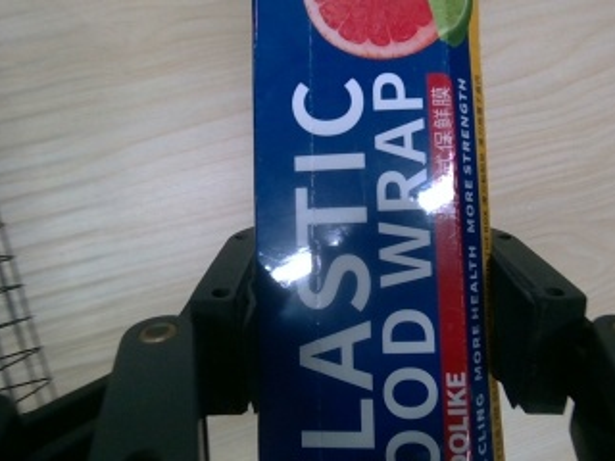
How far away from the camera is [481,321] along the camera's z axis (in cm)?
7.9

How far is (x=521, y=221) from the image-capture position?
237mm

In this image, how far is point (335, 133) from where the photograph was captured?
0.08 m

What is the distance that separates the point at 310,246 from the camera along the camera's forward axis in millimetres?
83

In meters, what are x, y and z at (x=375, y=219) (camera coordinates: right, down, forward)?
(0.013, -0.002, 0.081)

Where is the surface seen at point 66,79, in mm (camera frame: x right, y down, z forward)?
(-123, -77, 219)

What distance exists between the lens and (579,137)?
9.47 inches

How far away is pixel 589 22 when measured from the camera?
0.793 feet

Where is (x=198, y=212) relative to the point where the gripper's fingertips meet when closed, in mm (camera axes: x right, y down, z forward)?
(-72, -17, 109)

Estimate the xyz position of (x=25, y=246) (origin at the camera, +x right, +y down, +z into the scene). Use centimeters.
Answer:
(-14.3, 0.8, 21.8)

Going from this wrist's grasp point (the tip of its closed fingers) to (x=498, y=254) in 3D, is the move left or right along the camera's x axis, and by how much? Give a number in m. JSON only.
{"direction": "right", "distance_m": 0.024}

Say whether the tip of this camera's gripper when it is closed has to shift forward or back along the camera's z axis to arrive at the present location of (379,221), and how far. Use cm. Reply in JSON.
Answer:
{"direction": "back", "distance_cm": 3.2}

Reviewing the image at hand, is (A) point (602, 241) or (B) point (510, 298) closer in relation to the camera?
(B) point (510, 298)

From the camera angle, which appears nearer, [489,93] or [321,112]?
[321,112]

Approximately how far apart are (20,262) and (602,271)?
324mm

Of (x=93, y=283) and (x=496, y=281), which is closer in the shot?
(x=496, y=281)

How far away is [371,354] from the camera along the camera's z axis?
0.258ft

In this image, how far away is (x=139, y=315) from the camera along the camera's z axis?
8.72 inches

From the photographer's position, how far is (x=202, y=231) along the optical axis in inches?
8.73

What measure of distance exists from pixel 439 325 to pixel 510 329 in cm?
1.3

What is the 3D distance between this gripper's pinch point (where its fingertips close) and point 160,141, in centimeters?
15.1

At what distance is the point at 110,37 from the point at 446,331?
0.23 metres

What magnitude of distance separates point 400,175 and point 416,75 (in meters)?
0.02

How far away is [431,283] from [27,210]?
21.7 centimetres

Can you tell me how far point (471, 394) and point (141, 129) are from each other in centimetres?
20.3
